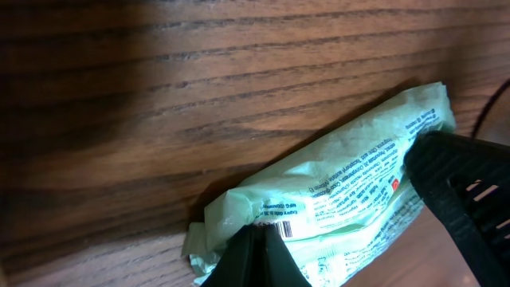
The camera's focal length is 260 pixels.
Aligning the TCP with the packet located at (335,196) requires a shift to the right.
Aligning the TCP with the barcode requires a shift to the right.
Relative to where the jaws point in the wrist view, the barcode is 0.8 centimetres up.
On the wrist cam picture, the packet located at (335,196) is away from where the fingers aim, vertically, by 1.5 centimetres up.
